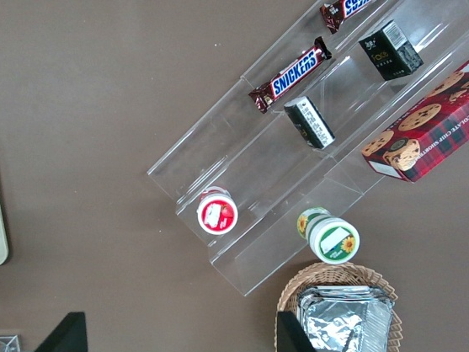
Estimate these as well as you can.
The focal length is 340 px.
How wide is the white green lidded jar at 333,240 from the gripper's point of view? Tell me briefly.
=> I'd put it at 5 centimetres.
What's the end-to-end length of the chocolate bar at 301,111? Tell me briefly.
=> It's about 7 centimetres long.
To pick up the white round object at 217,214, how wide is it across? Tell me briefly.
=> roughly 5 centimetres
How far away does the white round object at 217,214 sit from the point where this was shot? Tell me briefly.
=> It's 41 centimetres away.
